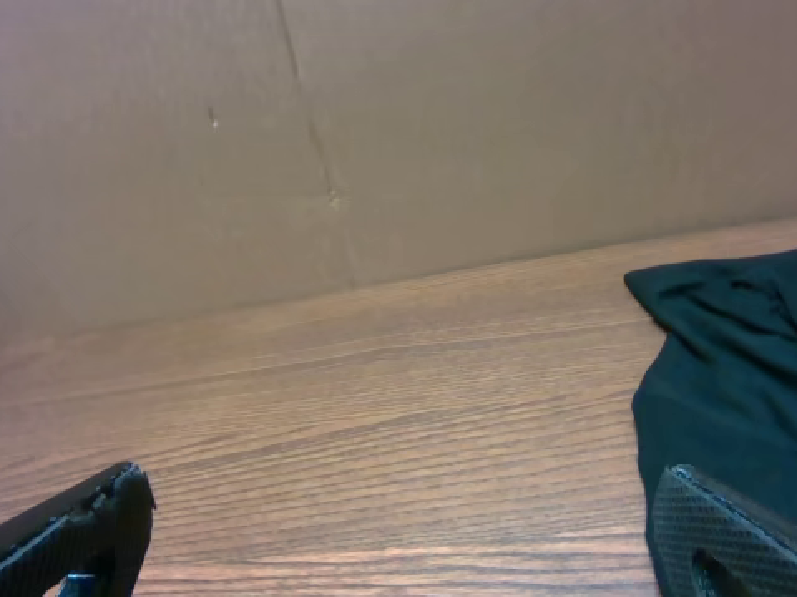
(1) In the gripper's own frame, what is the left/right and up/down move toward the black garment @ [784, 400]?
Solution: The gripper should go 237 millimeters right and 126 millimeters down.
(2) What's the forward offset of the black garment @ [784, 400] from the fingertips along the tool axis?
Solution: I'd say 206 millimeters.
